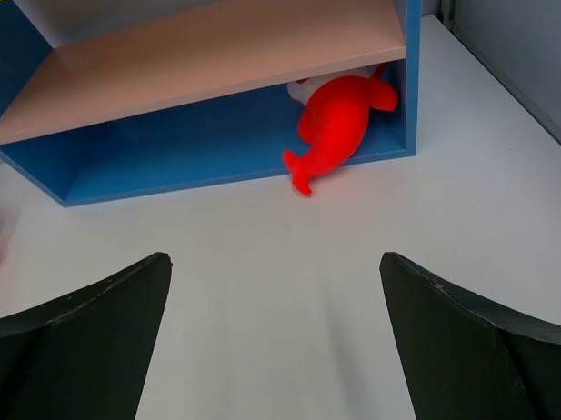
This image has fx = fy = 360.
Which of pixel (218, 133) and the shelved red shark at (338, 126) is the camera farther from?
I'd go with pixel (218, 133).
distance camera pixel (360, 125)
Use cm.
38.5 cm, roughly.
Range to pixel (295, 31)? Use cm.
Roughly 37.1 cm from the viewpoint.
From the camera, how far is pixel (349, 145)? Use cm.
39.1 cm, roughly.
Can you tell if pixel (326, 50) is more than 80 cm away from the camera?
Nope.
